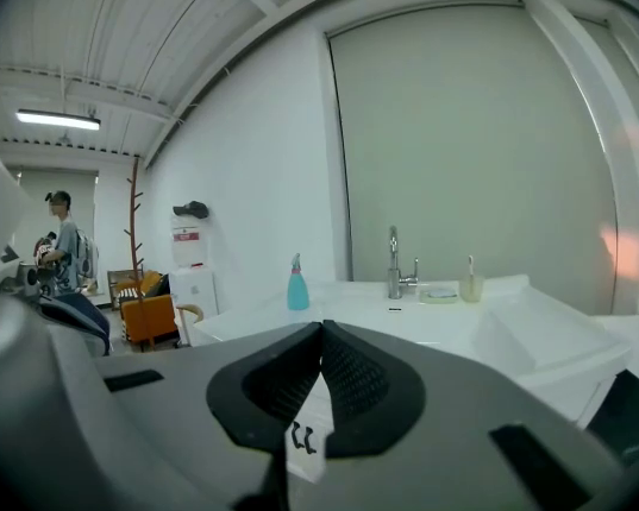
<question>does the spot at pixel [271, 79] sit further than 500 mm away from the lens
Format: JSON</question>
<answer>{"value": true}</answer>
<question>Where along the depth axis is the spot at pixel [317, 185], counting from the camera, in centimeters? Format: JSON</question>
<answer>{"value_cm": 80.2}</answer>
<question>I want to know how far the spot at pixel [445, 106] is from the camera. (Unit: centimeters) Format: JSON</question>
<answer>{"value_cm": 57.2}</answer>
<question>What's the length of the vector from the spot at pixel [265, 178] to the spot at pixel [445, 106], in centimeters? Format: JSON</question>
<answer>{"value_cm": 103.5}</answer>
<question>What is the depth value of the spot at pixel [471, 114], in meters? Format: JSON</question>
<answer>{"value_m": 0.519}</answer>
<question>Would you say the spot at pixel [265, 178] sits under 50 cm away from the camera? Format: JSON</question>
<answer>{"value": false}</answer>
